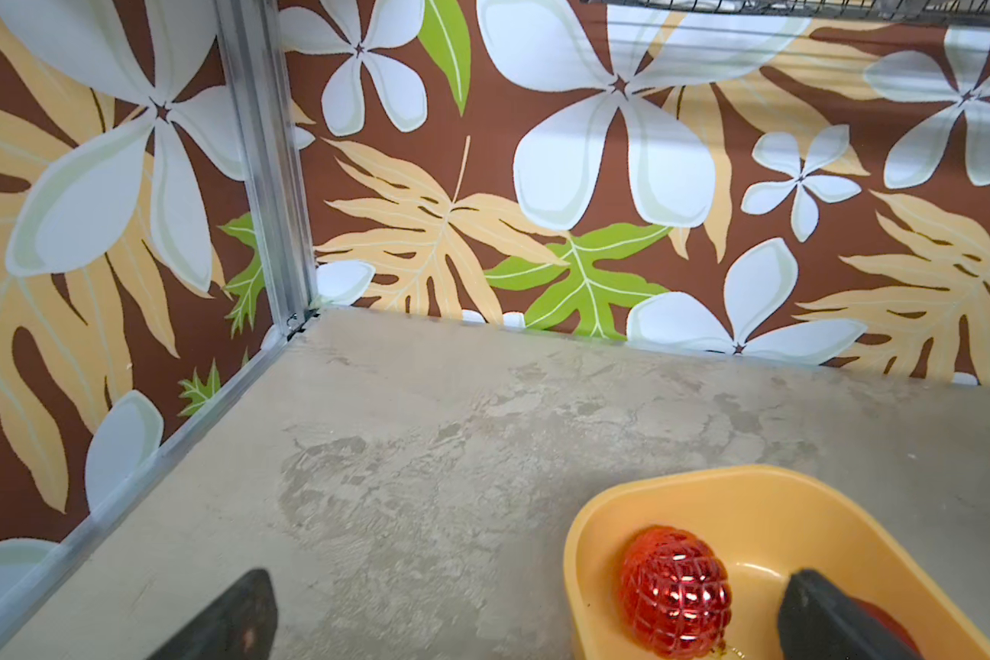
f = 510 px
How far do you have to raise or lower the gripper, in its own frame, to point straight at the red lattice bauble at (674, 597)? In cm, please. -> 13.5 down
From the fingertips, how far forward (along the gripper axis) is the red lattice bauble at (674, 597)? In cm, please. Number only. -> 9.7
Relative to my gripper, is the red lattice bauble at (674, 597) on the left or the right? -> right
